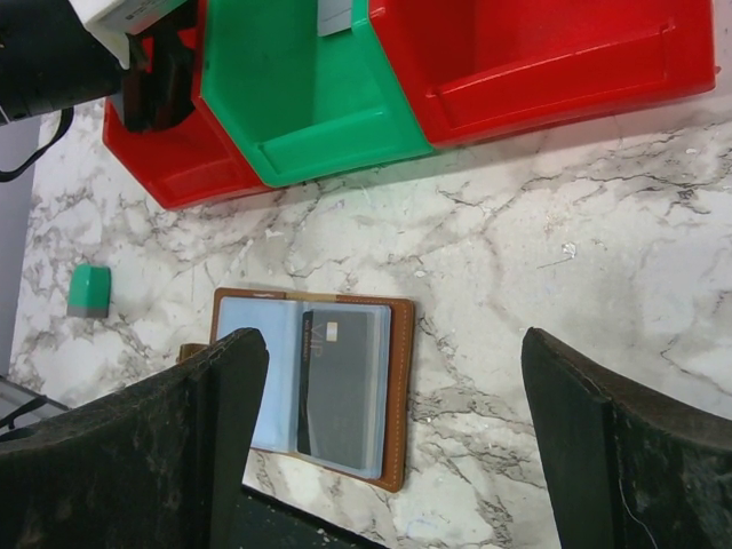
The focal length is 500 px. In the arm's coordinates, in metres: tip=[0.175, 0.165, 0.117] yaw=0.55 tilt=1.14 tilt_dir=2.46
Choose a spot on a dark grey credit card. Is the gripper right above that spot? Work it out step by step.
Dark grey credit card: pixel (337, 383)
Going straight down, the gripper lands at: (530, 346)
Error right in the picture ≈ -0.110 m
Error up in the picture ≈ -0.019 m
Picture right, in the arm's axes = (cos(yaw), sin(yaw)) = (cos(0.55), sin(0.55)) = (0.853, 0.523)
Picture up, in the arm's axes = (-sin(yaw), cos(yaw)) = (-0.523, 0.853)
Move = error right × picture right + error up × picture up = -0.110 × (0.853, 0.523) + (-0.019) × (-0.523, 0.853) = (-0.084, -0.074) m
Goal = tip + move = (0.175, 0.165) + (-0.084, -0.074) = (0.091, 0.091) m
Distance to move = √((-0.084)² + (-0.074)²) = 0.112 m
Lined up (within 0.02 m)? 0.112 ≥ 0.02, so no
